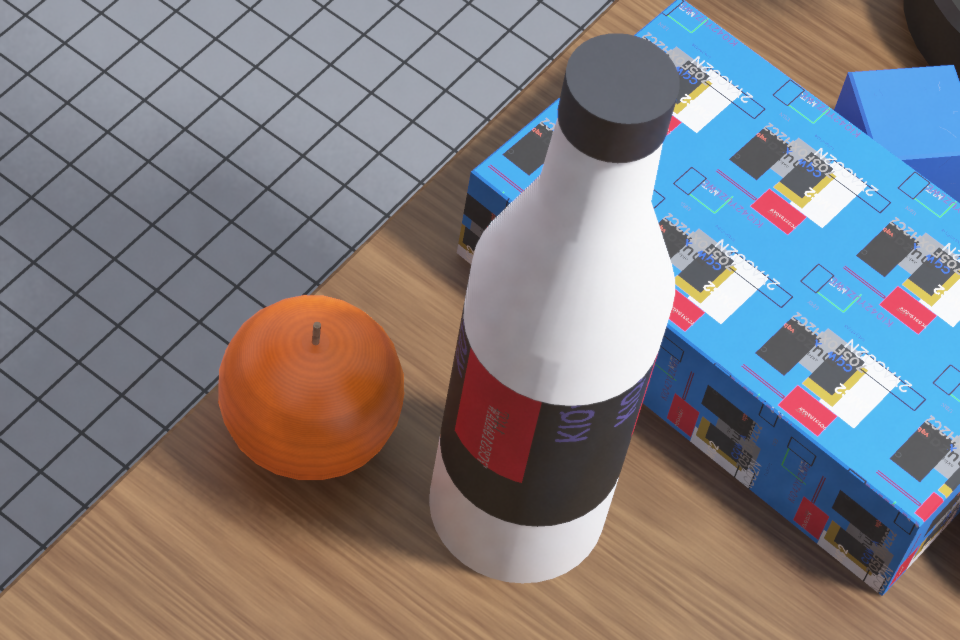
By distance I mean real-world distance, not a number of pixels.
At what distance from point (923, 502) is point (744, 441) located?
2.67 inches

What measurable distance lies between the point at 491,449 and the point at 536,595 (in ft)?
0.268

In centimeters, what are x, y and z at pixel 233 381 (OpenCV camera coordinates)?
(-8.0, 2.0, 79.5)

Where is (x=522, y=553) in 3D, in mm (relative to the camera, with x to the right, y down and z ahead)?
(14, 76, 797)

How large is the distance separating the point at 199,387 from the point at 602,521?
0.783m

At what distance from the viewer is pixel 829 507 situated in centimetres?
81.5

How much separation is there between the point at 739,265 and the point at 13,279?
0.854 m

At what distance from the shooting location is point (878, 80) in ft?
2.941

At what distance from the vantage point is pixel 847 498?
31.65 inches

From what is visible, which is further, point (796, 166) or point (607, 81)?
point (796, 166)

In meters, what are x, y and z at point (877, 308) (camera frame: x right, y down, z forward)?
(0.134, -0.004, 0.829)

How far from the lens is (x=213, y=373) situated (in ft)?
5.147

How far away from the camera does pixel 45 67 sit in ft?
5.537

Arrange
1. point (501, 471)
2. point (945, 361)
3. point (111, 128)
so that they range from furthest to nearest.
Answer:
point (111, 128), point (945, 361), point (501, 471)

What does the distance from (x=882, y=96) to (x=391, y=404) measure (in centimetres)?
22.6

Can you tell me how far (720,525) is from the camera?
0.835 metres

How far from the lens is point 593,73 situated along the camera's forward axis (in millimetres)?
638

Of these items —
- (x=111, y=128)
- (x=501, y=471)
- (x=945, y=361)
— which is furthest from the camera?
(x=111, y=128)

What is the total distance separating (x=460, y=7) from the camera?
5.763 ft

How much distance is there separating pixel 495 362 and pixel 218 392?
0.429 feet

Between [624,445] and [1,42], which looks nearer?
[624,445]

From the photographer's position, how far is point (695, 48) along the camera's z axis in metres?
0.882

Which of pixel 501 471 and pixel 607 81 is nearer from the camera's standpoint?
pixel 607 81
